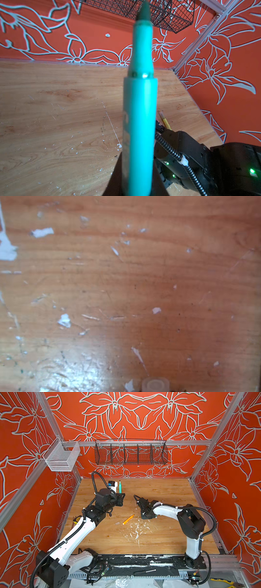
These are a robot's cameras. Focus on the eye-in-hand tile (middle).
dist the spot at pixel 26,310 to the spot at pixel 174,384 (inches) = 4
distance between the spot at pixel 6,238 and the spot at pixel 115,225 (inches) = 2
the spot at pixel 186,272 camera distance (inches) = 3
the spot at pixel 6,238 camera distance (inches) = 4
